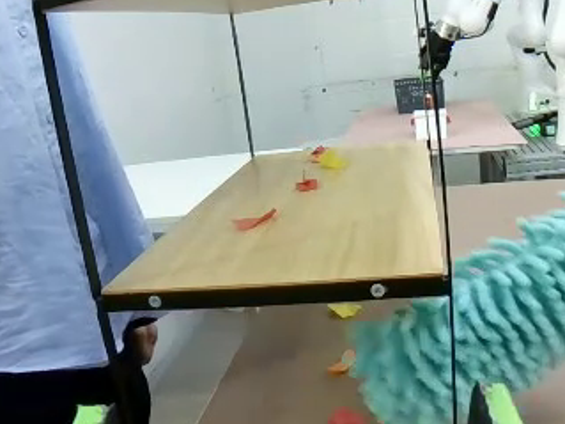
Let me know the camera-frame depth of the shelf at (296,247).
~401 mm.
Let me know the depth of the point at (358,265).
~355 mm.
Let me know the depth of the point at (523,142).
~1855 mm.
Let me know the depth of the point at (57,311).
~554 mm.
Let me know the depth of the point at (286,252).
~394 mm.
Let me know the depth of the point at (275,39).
~3492 mm.
